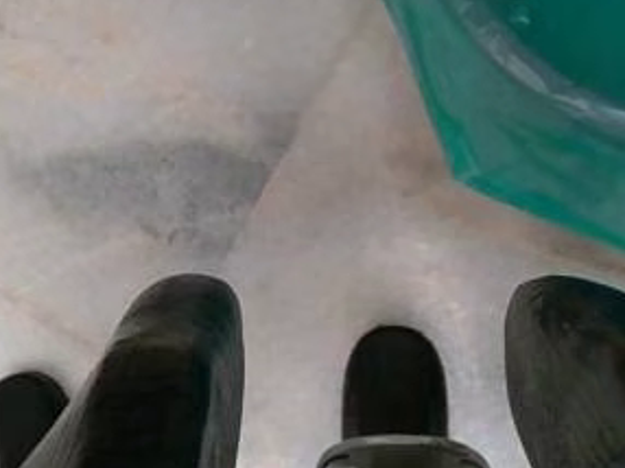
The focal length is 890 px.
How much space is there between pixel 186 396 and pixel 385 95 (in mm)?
587

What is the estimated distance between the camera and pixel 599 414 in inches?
3.13

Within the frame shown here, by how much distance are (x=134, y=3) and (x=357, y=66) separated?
0.177m

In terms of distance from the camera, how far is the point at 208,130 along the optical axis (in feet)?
2.128

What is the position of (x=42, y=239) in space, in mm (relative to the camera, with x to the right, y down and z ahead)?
(-205, 4, 651)

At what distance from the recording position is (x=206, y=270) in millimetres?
641

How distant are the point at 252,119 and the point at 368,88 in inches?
3.43

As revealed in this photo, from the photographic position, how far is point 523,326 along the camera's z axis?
10.9cm

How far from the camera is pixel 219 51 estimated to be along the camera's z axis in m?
0.653

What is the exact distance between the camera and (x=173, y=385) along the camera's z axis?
0.068 meters

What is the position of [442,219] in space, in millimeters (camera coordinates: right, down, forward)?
(91, -10, 632)

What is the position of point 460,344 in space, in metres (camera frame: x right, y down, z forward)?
(0.103, 0.078, 0.626)

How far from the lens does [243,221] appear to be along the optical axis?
2.106ft

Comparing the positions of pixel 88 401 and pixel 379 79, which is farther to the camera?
pixel 379 79

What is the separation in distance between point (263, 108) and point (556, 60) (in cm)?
32.1

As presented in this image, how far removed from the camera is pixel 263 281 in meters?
0.638

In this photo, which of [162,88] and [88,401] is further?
[162,88]

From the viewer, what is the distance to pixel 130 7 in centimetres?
66.1

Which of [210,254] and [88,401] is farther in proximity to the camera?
[210,254]

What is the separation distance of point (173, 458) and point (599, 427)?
39mm

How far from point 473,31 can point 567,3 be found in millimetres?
38
